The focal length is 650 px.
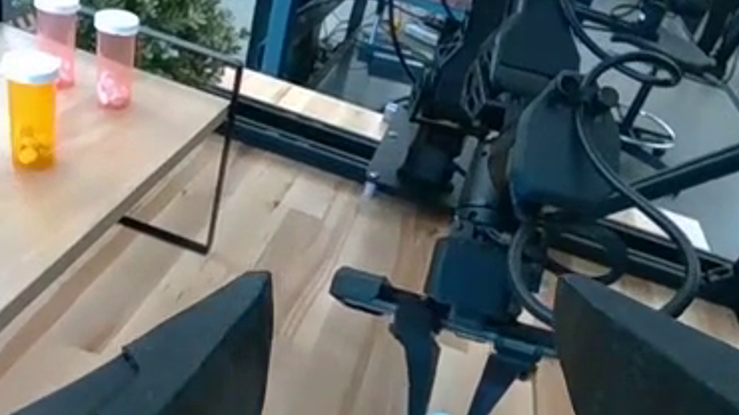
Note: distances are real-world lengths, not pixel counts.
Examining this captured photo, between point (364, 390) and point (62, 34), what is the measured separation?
1.063 feet

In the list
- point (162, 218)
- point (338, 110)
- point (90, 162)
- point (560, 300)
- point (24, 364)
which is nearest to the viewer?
point (560, 300)

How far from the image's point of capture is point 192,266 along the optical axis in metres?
0.544

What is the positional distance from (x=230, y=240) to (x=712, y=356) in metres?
0.534

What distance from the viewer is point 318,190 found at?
686 mm

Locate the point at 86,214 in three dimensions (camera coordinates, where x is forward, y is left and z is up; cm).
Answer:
(34.0, 14.9, -0.4)

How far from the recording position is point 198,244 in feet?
1.854

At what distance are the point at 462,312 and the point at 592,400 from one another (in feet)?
1.016

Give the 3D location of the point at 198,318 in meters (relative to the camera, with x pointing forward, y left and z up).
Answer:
(0.084, 0.022, -0.014)

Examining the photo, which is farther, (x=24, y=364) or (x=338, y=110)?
(x=338, y=110)

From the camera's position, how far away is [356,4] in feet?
8.786

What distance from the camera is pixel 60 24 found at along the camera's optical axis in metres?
0.416

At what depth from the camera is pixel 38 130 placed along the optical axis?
1.152 ft

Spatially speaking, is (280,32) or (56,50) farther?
(280,32)

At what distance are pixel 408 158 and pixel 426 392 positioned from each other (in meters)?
0.347

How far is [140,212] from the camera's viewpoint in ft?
1.912

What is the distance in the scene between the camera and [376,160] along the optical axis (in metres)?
0.719

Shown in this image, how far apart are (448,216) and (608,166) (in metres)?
0.347

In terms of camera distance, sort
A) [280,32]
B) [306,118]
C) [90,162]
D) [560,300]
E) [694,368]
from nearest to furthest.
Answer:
1. [694,368]
2. [560,300]
3. [90,162]
4. [306,118]
5. [280,32]

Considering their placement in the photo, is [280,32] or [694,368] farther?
[280,32]

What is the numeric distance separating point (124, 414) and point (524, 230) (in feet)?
1.118

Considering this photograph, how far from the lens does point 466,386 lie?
1.674 feet

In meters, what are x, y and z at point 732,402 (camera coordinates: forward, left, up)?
(0.066, -0.037, -0.020)
